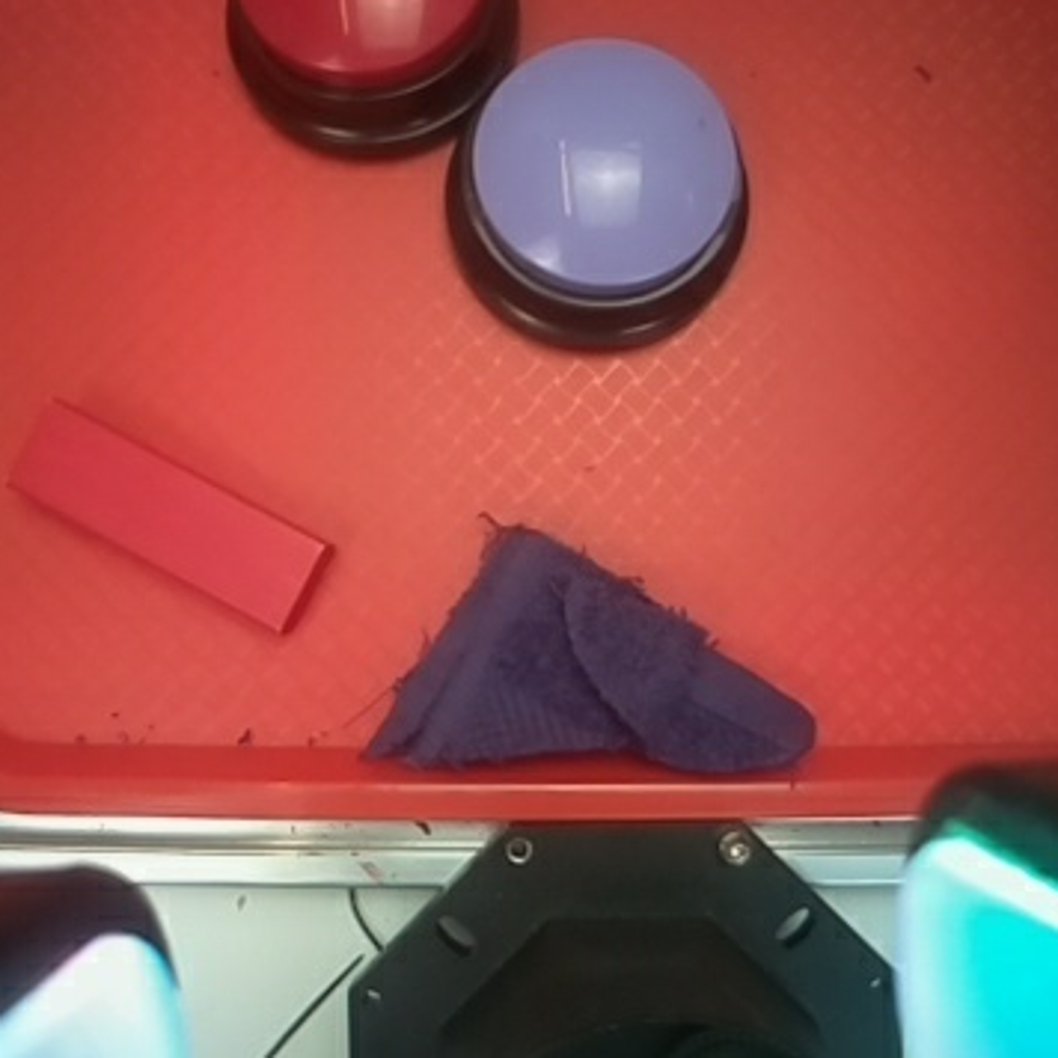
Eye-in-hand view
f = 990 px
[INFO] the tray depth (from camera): 29 cm.
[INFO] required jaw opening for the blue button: 8 cm.
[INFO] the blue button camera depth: 26 cm.
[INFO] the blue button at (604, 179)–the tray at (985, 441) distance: 14 cm.
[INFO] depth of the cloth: 26 cm.
